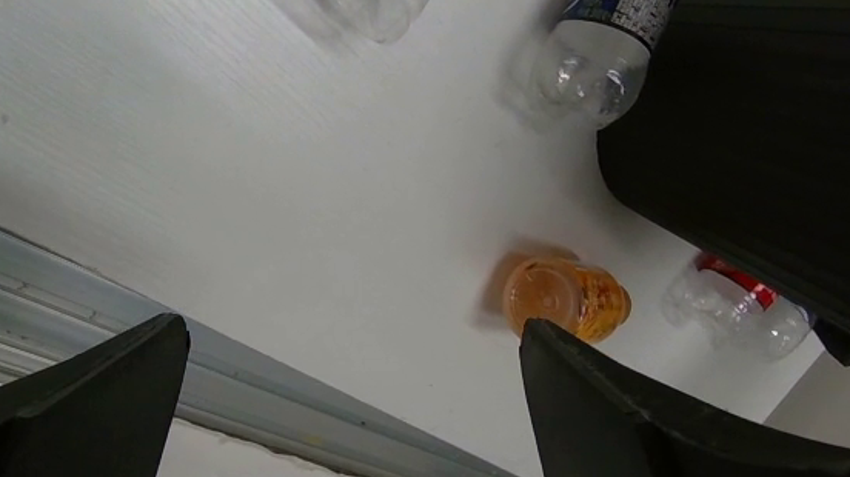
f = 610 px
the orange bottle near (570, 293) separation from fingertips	11.4 inches
